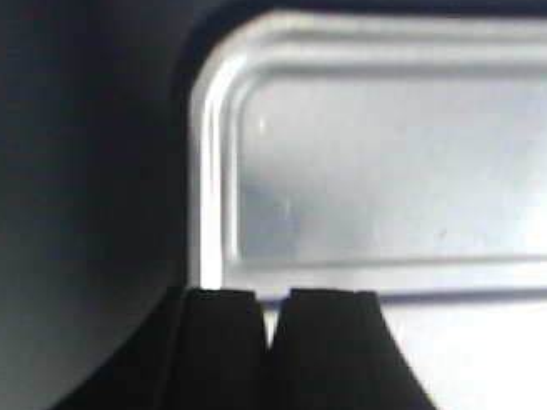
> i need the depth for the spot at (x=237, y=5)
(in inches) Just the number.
5.9
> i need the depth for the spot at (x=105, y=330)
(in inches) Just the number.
6.3
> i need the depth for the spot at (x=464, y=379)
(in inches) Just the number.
6.8
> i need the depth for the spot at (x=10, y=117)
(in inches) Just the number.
5.9
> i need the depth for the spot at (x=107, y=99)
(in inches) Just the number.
5.9
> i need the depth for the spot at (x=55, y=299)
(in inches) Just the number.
6.2
